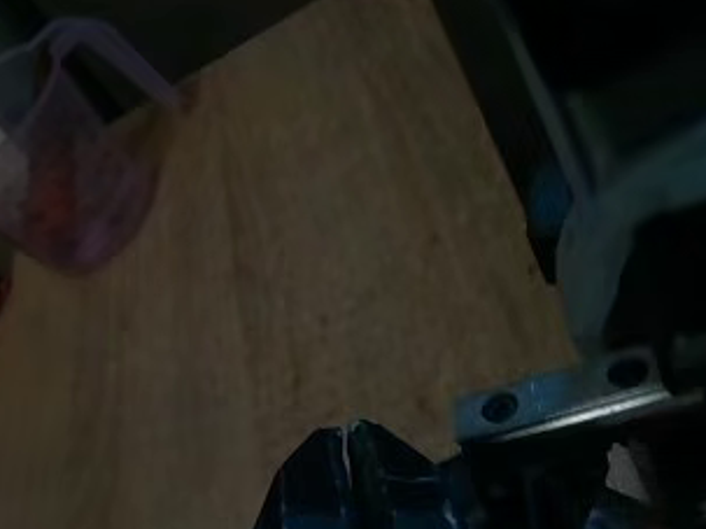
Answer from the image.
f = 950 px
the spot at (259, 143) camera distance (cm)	53.3
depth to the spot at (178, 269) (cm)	49.5
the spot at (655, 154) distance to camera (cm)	13.8
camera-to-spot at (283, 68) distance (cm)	56.8
